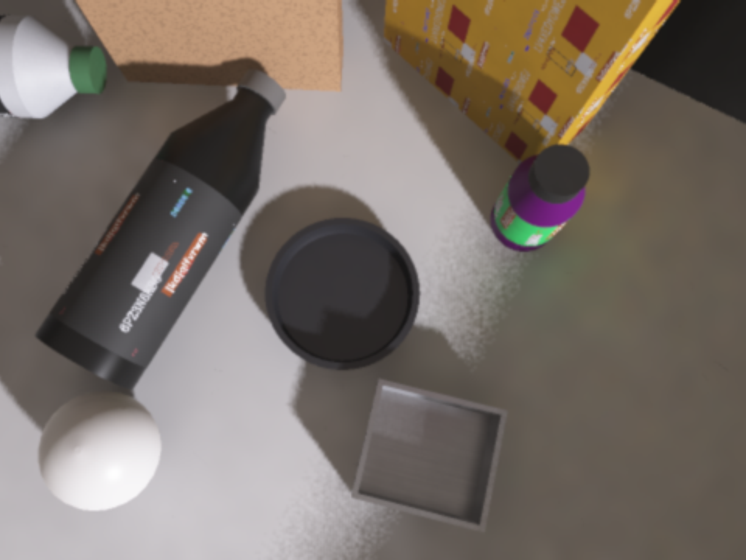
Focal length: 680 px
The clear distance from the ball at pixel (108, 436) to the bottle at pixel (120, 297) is 0.4 cm.
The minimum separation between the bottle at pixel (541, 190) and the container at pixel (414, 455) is 10.6 cm.
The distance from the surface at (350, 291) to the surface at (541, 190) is 13.8 cm.
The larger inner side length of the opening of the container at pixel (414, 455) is 7.1 cm.
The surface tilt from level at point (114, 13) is 90°.
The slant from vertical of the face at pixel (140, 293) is 60°.
